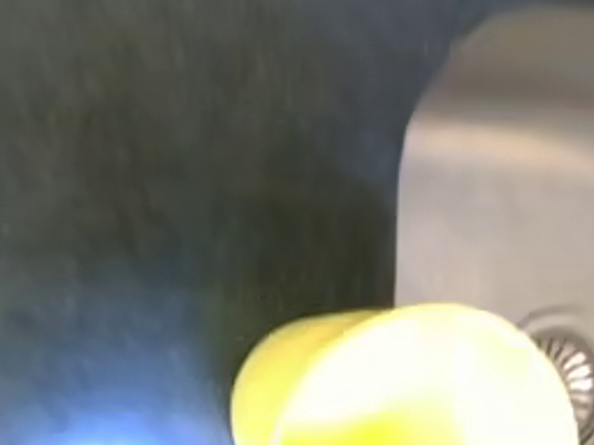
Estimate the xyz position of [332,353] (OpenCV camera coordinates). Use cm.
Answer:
(0.8, 2.8, 16.3)

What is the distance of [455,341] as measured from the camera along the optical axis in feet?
0.605

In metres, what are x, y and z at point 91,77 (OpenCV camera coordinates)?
(-0.062, -0.044, 0.228)

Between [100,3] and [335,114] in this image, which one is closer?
[100,3]

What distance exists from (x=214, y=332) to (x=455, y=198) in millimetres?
101

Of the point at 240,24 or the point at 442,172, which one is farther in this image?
the point at 442,172

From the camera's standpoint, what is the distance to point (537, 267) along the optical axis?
0.927 feet

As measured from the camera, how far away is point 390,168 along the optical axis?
0.259m

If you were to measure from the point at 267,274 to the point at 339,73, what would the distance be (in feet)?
0.236

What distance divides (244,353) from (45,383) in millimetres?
61

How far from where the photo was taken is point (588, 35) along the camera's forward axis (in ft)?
0.968

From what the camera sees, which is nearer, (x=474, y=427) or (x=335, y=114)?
(x=474, y=427)

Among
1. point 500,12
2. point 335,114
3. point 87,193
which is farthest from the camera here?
point 500,12

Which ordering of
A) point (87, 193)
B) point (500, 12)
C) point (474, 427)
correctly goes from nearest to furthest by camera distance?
point (474, 427) < point (87, 193) < point (500, 12)

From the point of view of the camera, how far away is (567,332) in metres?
0.285

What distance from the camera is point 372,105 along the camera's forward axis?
258 mm

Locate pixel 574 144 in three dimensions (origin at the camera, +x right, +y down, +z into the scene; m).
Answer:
(0.107, -0.030, 0.292)

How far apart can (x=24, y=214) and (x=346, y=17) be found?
12.3 cm

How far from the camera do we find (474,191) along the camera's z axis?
27.6 cm

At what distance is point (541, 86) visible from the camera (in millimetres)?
288

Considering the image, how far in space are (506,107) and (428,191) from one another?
0.047 meters

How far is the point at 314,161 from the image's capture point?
250 millimetres

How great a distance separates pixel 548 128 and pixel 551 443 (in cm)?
14.8
